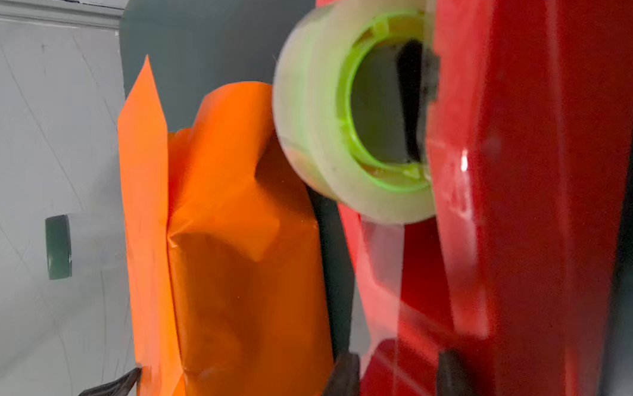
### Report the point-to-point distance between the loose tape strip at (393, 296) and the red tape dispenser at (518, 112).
about 60 mm

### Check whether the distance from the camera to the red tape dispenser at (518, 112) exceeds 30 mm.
yes

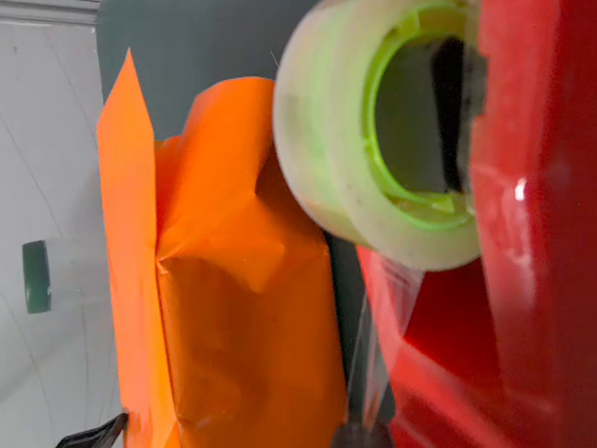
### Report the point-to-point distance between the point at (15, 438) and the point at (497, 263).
about 853 mm

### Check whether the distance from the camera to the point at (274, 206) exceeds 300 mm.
no

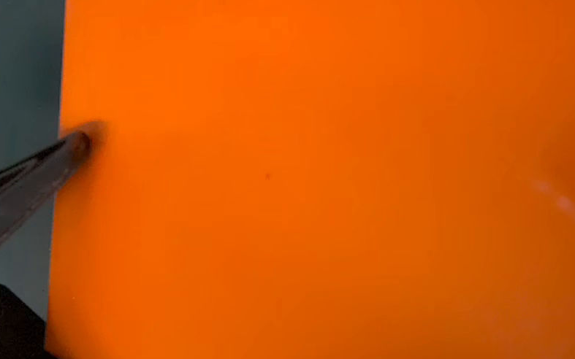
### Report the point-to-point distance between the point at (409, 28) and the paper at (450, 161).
about 14 mm

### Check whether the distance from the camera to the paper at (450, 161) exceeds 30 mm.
yes

